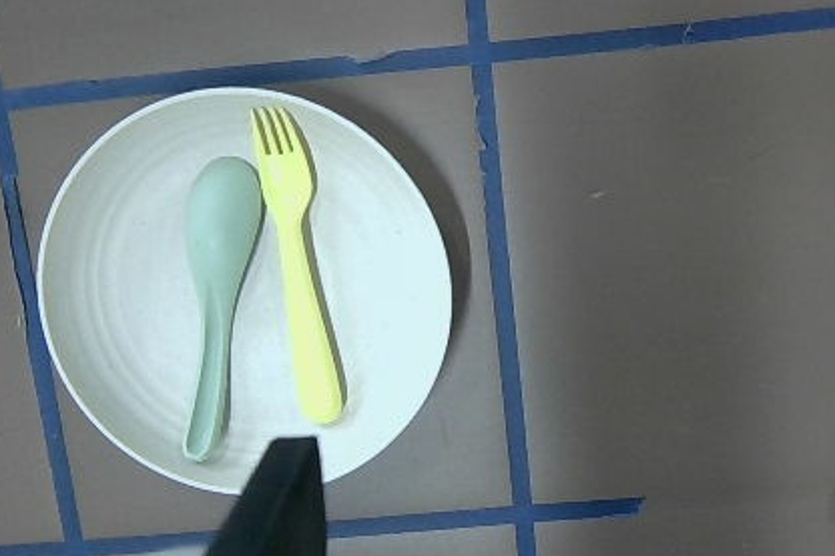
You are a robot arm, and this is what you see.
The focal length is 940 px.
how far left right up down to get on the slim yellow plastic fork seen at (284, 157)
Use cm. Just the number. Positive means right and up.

-13.8, 1.4

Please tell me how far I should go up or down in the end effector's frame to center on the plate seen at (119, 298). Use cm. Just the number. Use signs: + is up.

-5.6

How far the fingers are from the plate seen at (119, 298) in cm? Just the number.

37.6

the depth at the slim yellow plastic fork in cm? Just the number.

44.8

